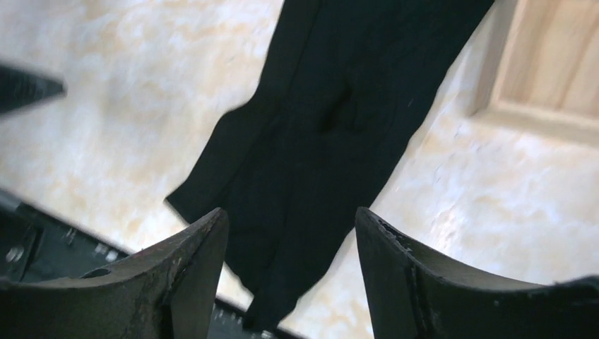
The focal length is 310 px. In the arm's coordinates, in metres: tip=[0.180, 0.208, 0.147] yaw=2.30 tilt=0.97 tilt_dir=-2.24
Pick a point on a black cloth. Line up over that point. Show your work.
Black cloth: pixel (304, 150)
Going straight down, the gripper lands at: (327, 206)
Error right in the picture: about -0.021 m
Error up in the picture: about 0.051 m
Picture right, in the arm's axes = (cos(yaw), sin(yaw)) = (cos(2.30), sin(2.30)) = (-0.666, 0.746)
Picture up, in the arm's axes = (-sin(yaw), cos(yaw)) = (-0.746, -0.666)
Move = error right * picture right + error up * picture up = -0.021 * (-0.666, 0.746) + 0.051 * (-0.746, -0.666) = (-0.024, -0.050) m
Goal = tip + move = (0.180, 0.208) + (-0.024, -0.050) = (0.156, 0.158) m
Length of the move = sqrt((-0.024)^2 + (-0.050)^2) = 0.055 m
Lined up to begin with (within 0.02 m)? 0.055 >= 0.02, so no
